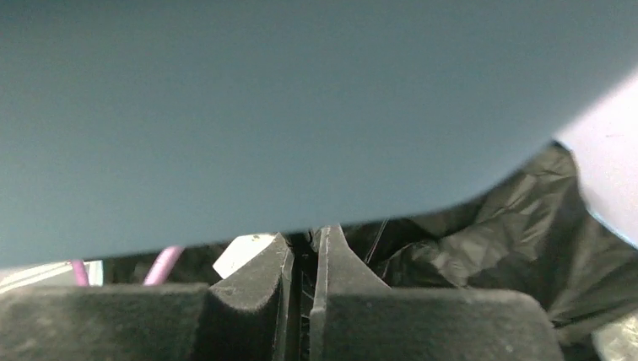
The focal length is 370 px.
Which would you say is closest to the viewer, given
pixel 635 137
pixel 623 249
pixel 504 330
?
pixel 504 330

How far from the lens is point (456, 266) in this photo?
45.8 centimetres

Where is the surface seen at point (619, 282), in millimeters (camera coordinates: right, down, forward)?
(392, 134, 464)

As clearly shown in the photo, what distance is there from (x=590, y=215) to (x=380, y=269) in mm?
296

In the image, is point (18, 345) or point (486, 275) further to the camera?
point (486, 275)

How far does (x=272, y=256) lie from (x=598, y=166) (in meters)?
0.58

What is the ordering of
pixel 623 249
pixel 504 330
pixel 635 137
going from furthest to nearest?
1. pixel 623 249
2. pixel 635 137
3. pixel 504 330

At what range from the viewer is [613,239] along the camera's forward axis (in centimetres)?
47.9

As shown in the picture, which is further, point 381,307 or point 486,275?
point 486,275

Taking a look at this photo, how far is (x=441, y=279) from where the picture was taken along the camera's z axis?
45.8 cm

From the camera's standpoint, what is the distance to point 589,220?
1.578 ft

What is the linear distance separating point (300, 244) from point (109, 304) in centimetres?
7.9

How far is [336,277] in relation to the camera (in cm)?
8.4

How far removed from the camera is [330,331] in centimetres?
3.1

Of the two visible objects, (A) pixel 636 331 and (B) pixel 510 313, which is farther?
(A) pixel 636 331

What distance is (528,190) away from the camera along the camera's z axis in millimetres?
493

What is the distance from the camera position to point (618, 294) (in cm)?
46.3

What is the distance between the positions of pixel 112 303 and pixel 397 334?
26 millimetres

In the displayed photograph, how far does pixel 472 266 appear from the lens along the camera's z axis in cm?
45.6

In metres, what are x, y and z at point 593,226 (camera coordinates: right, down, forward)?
(0.369, 0.062, 0.479)

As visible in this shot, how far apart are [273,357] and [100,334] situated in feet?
0.10

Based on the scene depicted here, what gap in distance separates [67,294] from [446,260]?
1.564 ft

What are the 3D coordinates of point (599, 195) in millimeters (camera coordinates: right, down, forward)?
(409, 22, 520)
